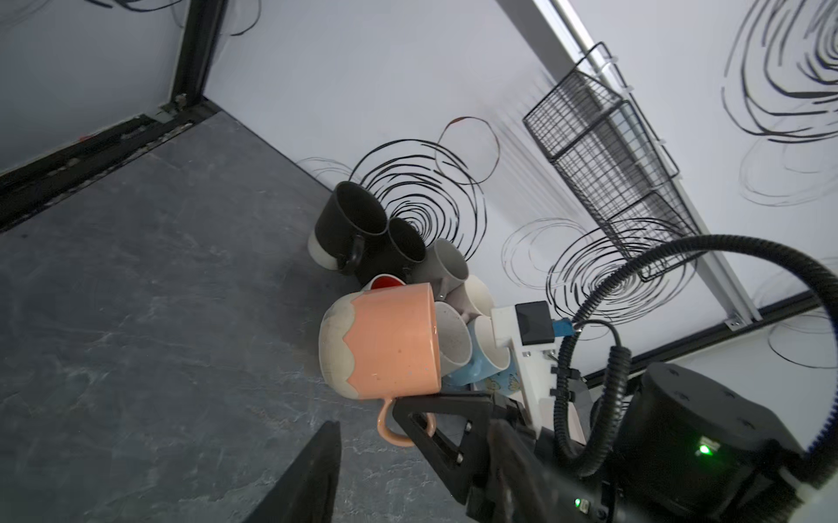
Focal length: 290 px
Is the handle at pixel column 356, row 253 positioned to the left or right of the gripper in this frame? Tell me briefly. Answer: That's left.
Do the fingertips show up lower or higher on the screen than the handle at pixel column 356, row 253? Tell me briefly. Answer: In the frame, the fingertips appear lower than the handle at pixel column 356, row 253.
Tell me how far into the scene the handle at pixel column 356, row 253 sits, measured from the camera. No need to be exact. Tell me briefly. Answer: Around 379 mm.
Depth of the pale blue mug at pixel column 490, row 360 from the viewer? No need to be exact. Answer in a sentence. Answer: The pale blue mug at pixel column 490, row 360 sits about 448 mm away.
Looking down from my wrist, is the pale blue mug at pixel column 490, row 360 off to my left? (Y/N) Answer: N
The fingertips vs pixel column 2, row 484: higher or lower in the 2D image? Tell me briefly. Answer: In the 2D image, the fingertips appear higher than pixel column 2, row 484.
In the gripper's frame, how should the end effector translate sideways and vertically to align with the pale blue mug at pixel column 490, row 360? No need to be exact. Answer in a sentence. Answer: It's 117 mm right and 233 mm down in the gripper's frame.
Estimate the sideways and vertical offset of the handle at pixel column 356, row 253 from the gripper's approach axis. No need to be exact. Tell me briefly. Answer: Shift 73 mm left and 68 mm down.
